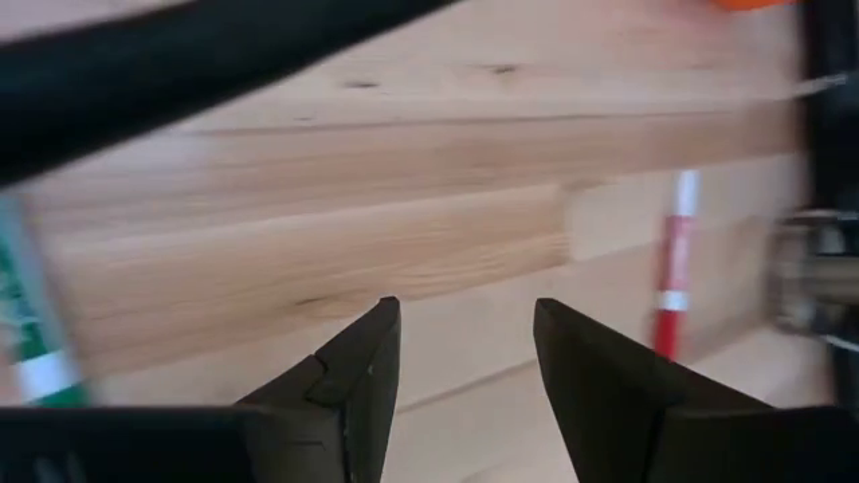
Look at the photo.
Please find the distance between the pink-and-white marker located at 673,307 and the gripper's fingertips.
A) 417 millimetres
B) 103 millimetres
C) 208 millimetres
D) 52 millimetres
=> C)
Along the approach direction, how far must the gripper still advance to reach the green marker located at 46,370?
=> 8 millimetres
side-to-side offset of the green marker located at 46,370 from fingertips
A) 122 millimetres to the right
B) 122 millimetres to the left
=> B)
